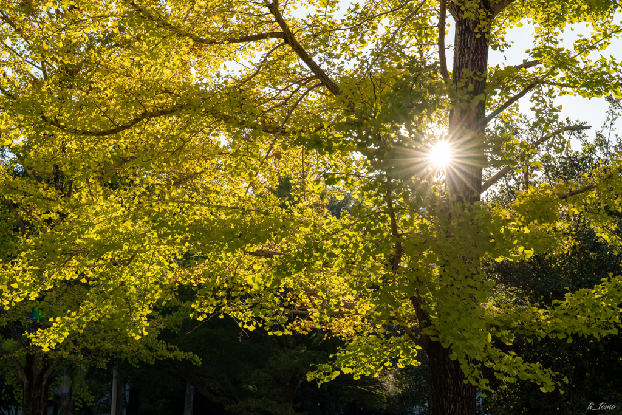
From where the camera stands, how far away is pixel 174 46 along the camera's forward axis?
682 cm

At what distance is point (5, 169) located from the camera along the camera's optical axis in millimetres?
11062

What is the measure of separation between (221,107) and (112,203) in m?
2.91

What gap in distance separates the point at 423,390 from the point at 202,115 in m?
11.5

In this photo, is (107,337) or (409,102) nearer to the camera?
(409,102)

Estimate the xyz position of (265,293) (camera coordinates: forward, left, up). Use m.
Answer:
(6.71, 0.66, -1.26)

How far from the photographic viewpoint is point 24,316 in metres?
13.4

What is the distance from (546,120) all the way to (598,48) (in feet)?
7.38

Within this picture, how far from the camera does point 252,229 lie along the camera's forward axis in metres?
5.56

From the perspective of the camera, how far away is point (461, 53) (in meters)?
6.75

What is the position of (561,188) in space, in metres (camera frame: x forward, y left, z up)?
(5.52, -3.01, 0.23)

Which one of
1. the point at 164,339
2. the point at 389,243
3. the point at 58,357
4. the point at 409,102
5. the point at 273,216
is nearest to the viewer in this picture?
the point at 409,102

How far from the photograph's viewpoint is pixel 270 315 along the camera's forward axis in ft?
23.2

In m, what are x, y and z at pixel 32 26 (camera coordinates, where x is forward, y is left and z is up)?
(9.48, 5.75, 3.74)

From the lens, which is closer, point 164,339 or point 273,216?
point 273,216

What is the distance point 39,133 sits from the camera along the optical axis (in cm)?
711

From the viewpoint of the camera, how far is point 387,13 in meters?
6.61

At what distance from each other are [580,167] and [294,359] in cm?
1121

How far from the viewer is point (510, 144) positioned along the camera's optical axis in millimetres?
4738

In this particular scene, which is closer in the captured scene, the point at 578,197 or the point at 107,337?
the point at 578,197

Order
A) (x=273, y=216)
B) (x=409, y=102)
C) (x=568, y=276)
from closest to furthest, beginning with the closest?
(x=409, y=102), (x=273, y=216), (x=568, y=276)

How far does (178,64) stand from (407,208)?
4.79 m

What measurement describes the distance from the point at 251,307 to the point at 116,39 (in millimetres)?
5546
